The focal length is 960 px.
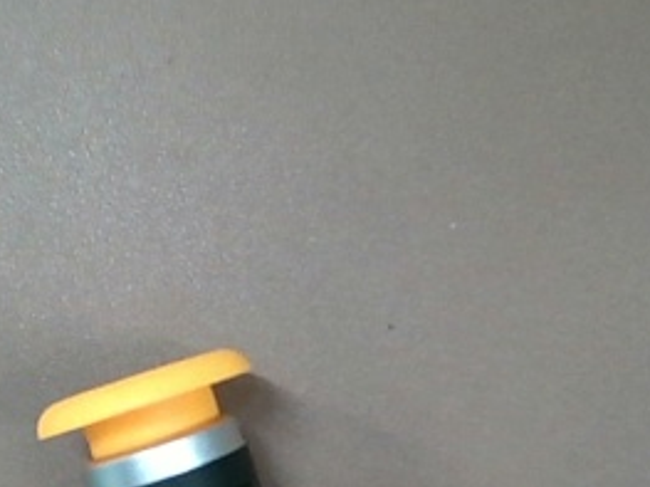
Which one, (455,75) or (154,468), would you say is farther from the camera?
(455,75)

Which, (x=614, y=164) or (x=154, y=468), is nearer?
(x=154, y=468)

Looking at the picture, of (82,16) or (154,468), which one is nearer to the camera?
(154,468)

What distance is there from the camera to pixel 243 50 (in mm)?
197

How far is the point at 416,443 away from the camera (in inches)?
7.24

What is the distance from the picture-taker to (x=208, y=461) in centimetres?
15.0

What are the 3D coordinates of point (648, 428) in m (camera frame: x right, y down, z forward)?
(0.062, 0.036, 0.185)

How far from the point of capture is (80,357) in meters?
0.186

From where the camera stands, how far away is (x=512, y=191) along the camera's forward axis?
193 millimetres

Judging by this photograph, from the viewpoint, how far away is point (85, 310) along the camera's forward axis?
0.188 m

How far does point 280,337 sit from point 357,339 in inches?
0.59

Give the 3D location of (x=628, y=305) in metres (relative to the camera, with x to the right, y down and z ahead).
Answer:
(0.058, 0.012, 0.189)

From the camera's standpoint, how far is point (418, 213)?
7.55 inches

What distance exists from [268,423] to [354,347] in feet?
0.074

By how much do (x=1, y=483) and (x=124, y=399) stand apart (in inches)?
2.12

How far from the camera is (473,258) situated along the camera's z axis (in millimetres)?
190

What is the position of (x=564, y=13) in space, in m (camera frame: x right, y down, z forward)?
(0.047, -0.044, 0.199)

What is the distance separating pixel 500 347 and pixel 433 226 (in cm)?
2.7

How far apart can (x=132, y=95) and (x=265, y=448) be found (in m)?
0.076

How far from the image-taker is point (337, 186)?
0.193 metres

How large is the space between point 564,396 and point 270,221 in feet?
0.218
